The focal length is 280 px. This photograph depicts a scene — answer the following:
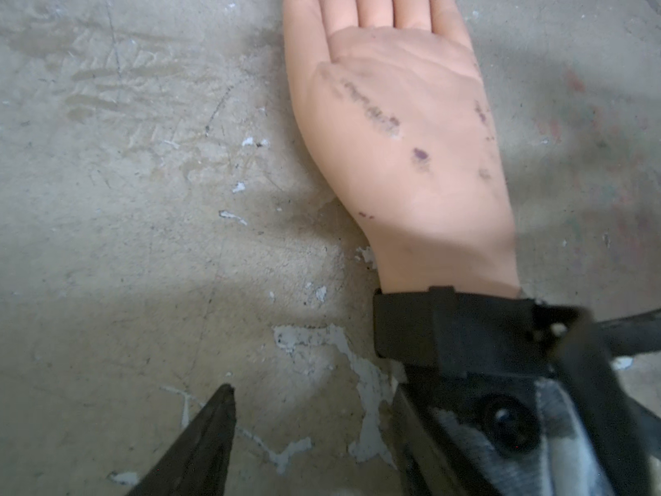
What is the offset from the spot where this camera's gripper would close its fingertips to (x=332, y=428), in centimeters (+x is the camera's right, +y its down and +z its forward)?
(0.5, 1.8, 1.7)

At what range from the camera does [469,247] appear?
0.098 metres

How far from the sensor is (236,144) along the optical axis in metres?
0.117

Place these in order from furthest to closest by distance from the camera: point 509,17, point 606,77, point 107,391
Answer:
1. point 606,77
2. point 509,17
3. point 107,391

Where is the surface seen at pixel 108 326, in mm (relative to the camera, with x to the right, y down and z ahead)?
(-77, 25, 93)

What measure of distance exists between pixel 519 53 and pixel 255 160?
19.3cm

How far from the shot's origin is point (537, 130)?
18.2cm

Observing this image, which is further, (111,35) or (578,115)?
(578,115)

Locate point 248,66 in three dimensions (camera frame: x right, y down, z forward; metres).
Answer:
(-0.038, -0.078, 0.124)

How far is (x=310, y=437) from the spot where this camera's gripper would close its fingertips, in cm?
2.4

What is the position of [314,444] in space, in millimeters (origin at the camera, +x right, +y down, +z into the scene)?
(-7, 72, 109)

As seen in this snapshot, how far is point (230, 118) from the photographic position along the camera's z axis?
11.8 centimetres

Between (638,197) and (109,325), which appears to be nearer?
(109,325)

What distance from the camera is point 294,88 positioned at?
106mm

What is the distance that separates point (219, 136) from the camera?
0.115 metres

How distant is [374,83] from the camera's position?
101mm

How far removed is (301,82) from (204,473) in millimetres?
119

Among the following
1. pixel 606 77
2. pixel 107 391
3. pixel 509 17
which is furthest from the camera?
pixel 606 77

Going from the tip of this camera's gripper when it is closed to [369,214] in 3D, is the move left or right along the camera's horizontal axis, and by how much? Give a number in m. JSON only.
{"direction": "right", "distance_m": 0.019}

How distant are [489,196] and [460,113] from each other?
34 millimetres

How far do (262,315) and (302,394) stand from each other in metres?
0.033

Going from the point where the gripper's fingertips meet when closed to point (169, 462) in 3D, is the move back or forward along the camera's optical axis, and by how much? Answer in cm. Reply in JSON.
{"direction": "back", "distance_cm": 3.4}

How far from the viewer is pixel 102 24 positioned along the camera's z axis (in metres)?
0.106

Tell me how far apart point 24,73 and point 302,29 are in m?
0.104

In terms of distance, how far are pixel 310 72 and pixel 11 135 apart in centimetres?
10.8

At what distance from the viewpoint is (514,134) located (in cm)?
17.4

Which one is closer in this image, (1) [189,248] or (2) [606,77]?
(1) [189,248]
